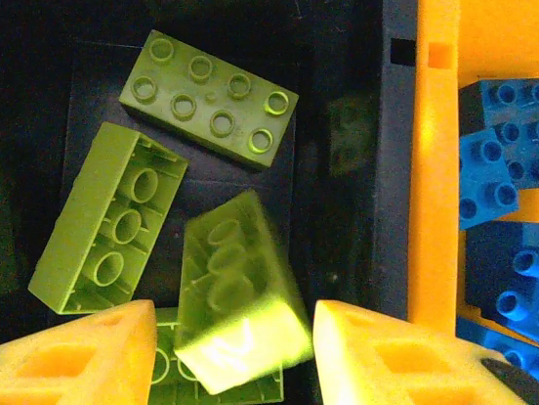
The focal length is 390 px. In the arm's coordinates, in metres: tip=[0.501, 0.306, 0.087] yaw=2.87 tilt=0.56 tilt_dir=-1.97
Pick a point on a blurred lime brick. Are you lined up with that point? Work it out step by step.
Blurred lime brick: at (231, 278)
Where the gripper would land: (235, 319)
Error right in the picture ≈ 0.000 m
Error up in the picture ≈ 0.008 m
Picture right, in the arm's axes = (cos(yaw), sin(yaw)) = (cos(2.87), sin(2.87)) = (-0.963, 0.268)
Picture up, in the arm's axes = (-sin(yaw), cos(yaw)) = (-0.268, -0.963)
Move = error right × picture right + error up × picture up = 0.000 × (-0.963, 0.268) + 0.008 × (-0.268, -0.963) = (-0.002, -0.008) m
Target = tip + move = (0.501, 0.306) + (-0.002, -0.008) = (0.499, 0.298) m
Length of the move = √((-0.002)² + (-0.008)²) = 0.008 m
Lined up (within 0.02 m)? 0.008 < 0.02, so yes
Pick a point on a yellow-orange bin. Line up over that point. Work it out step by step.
Yellow-orange bin: at (434, 181)
Where the gripper would land: (235, 319)
Error right in the picture ≈ 0.049 m
Error up in the picture ≈ 0.033 m
Picture right, in the arm's axes = (cos(yaw), sin(yaw)) = (cos(2.87), sin(2.87)) = (-0.963, 0.268)
Picture up, in the arm's axes = (-sin(yaw), cos(yaw)) = (-0.268, -0.963)
Move = error right × picture right + error up × picture up = 0.049 × (-0.963, 0.268) + 0.033 × (-0.268, -0.963) = (-0.056, -0.019) m
Target = tip + move = (0.501, 0.306) + (-0.056, -0.019) = (0.445, 0.287) m
Length of the move = √((-0.056)² + (-0.019)²) = 0.059 m
Lined up before the move (within 0.02 m)? 0.059 ≥ 0.02, so no
